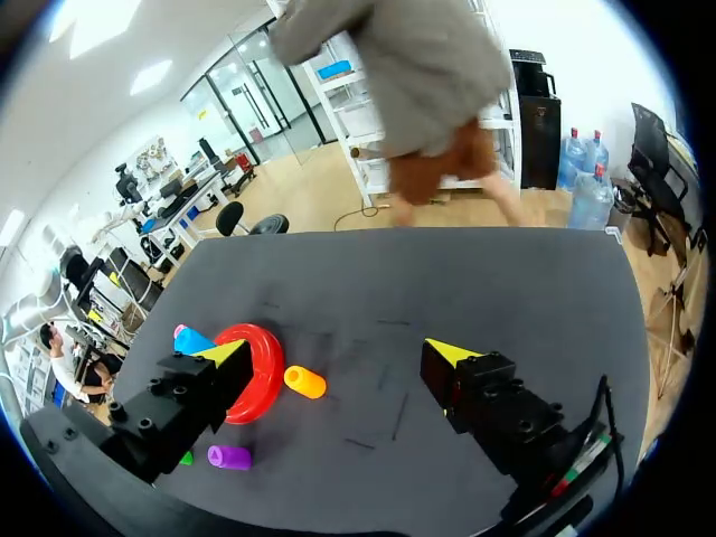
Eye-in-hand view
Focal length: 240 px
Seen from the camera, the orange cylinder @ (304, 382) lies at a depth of 238 mm.
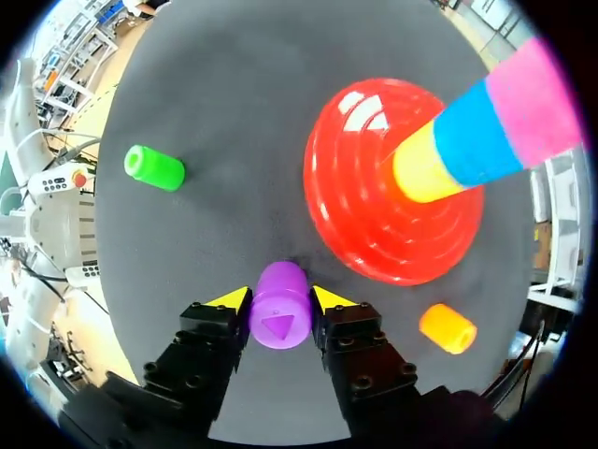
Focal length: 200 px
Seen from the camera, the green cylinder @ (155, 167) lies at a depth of 122 mm.
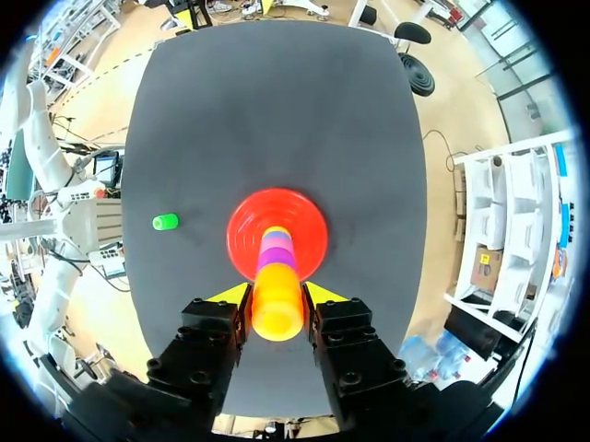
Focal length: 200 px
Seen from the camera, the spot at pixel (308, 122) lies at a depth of 327 mm.
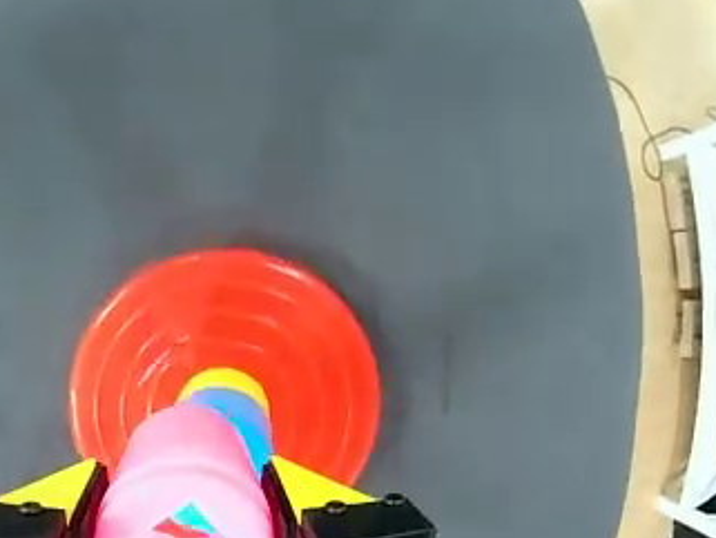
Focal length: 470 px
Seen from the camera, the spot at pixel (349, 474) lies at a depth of 238 mm.
